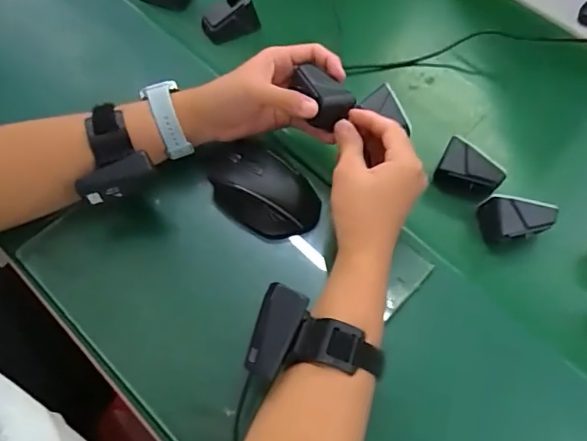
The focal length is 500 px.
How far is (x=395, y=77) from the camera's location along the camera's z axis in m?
0.61

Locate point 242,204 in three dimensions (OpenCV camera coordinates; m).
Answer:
(-0.050, -0.015, 0.491)

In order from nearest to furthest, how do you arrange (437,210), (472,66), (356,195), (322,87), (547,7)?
(356,195) < (322,87) < (437,210) < (472,66) < (547,7)

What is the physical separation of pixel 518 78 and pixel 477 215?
8.63 inches

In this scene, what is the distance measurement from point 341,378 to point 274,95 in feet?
0.82

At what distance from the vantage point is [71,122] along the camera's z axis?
47.5cm

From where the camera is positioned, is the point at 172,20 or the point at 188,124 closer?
the point at 188,124

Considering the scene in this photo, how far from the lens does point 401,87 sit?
1.986ft

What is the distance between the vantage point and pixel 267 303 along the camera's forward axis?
0.39 meters

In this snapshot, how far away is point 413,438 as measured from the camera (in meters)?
0.64

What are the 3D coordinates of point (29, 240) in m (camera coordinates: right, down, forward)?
(-0.262, 0.020, 0.495)

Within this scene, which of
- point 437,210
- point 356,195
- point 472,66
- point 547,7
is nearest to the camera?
point 356,195

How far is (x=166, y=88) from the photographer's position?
19.15 inches

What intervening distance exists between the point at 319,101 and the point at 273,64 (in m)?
0.07

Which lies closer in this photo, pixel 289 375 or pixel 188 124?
pixel 289 375

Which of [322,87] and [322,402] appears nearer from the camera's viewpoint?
[322,402]

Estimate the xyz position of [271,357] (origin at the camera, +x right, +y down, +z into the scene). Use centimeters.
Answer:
(-1.7, 10.6, 38.4)

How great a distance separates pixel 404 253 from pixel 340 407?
18.0cm

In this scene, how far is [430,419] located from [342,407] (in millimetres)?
319

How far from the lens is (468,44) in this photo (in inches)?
24.49

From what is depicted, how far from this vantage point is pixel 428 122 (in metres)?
0.59

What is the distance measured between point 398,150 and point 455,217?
13.8 centimetres

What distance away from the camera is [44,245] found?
1.661ft
